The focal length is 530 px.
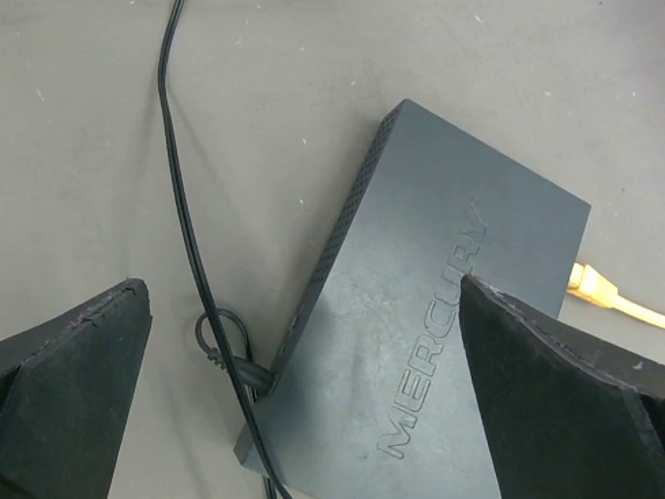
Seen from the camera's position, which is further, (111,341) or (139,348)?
(139,348)

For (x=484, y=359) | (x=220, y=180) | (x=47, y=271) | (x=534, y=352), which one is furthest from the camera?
(x=220, y=180)

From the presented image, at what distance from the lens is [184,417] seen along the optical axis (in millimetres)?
206

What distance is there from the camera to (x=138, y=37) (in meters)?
0.222

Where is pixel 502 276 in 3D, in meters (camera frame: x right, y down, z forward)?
(0.070, 0.011, 0.225)

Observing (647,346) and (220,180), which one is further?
(647,346)

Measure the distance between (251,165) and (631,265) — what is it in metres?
0.196

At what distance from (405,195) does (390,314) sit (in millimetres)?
48

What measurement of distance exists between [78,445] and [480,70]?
244mm

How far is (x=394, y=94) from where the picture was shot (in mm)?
253

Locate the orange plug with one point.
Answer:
(590, 285)

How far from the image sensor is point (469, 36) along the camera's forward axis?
27.0 centimetres

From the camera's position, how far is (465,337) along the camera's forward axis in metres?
0.147

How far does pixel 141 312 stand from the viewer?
143 millimetres

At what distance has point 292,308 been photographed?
224mm

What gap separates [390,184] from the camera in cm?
21.6

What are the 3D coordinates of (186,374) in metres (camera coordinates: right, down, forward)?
(-0.058, 0.049, 0.208)

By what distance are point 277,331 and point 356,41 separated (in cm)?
14.1
